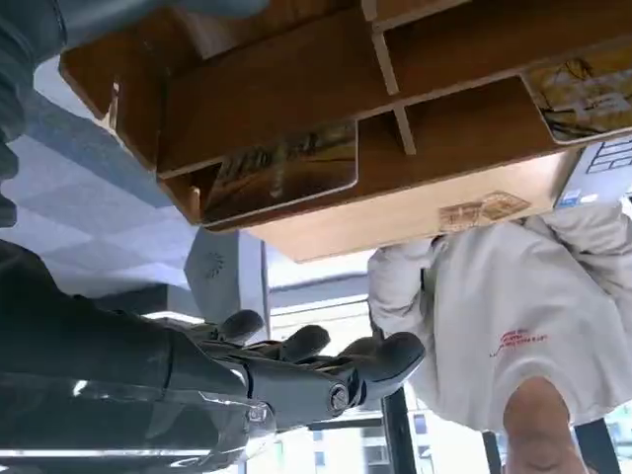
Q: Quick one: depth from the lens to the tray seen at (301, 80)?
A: About 0.17 meters.
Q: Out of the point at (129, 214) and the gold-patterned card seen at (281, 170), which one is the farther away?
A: The point at (129, 214).
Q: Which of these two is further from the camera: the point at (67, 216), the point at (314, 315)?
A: The point at (314, 315).
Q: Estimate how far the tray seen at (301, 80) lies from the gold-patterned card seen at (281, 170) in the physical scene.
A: About 0.04 meters.
